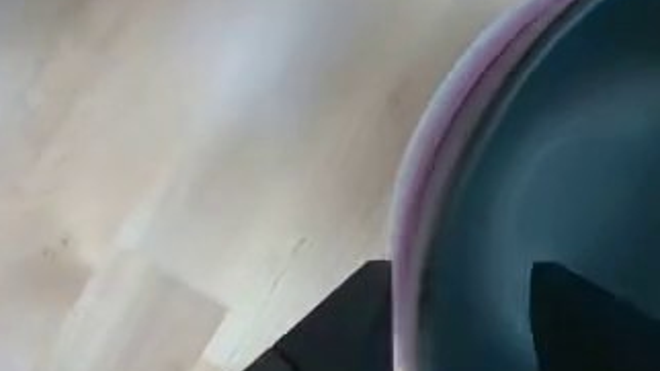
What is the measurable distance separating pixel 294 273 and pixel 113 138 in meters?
0.07

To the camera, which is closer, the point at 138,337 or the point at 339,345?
the point at 339,345

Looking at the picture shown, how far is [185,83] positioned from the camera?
0.710 ft

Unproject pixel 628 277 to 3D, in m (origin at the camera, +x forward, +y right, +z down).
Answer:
(0.167, 0.078, 0.024)

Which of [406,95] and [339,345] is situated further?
[406,95]

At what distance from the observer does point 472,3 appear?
0.21 metres

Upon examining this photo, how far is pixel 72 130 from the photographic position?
0.715 ft

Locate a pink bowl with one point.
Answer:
(423,189)

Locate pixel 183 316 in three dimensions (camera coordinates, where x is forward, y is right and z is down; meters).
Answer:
(0.229, -0.048, 0.043)

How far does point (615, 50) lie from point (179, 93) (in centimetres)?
13.3

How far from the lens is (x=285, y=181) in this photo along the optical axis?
0.730 feet

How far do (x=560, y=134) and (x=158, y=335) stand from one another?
0.482ft

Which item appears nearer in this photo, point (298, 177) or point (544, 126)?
point (544, 126)

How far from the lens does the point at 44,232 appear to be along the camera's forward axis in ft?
0.73

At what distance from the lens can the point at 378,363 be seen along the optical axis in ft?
0.26

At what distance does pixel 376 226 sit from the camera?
225mm

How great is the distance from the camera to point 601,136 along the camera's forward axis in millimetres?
161
